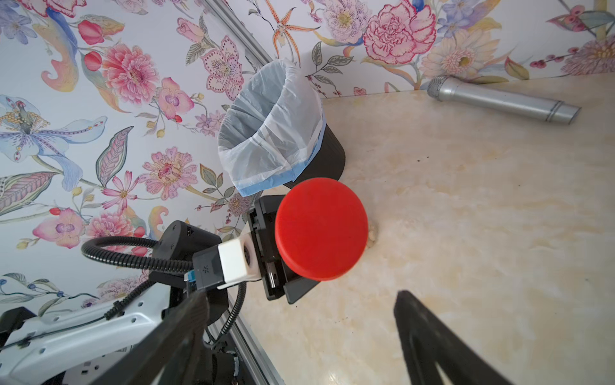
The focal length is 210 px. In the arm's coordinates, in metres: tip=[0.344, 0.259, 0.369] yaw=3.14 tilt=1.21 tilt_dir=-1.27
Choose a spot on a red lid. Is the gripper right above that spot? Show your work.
Red lid: at (321, 218)
Spot straight below the gripper: (450, 344)
Offset right in the picture: about -0.006 m
Offset up in the picture: about 0.056 m
Picture right, in the arm's axes = (cos(yaw), sin(yaw)) = (cos(3.14), sin(3.14)) = (-1.000, 0.002)
Picture up, in the arm's axes = (-sin(yaw), cos(yaw)) = (-0.002, -1.000)
Move = offset right * picture right + offset up * picture up = -0.006 * (-1.000, 0.002) + 0.056 * (-0.002, -1.000) = (0.006, -0.056) m
Goal = tip + move = (0.344, 0.259) + (0.006, -0.056) = (0.350, 0.203) m
Distance to move = sqrt(0.006^2 + (-0.056)^2) = 0.056 m
Lined up (within 0.02 m)? 0.056 >= 0.02, so no
